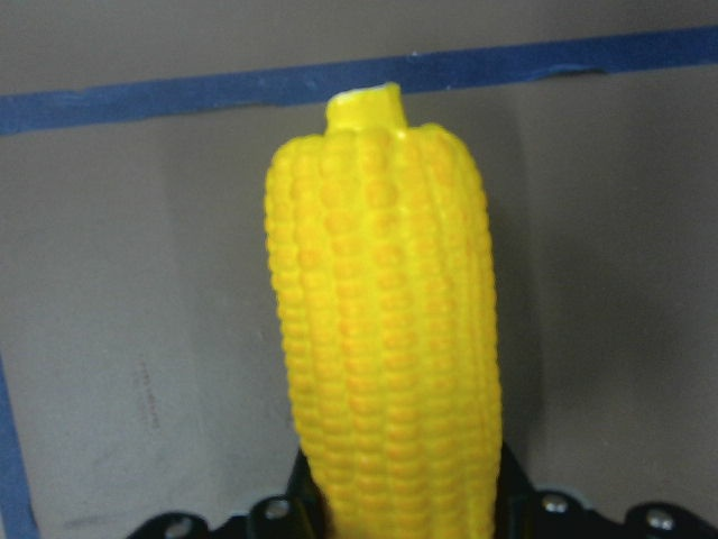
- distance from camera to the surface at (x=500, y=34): 14 cm
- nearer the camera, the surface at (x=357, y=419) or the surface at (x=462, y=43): the surface at (x=357, y=419)
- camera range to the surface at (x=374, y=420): 11 cm
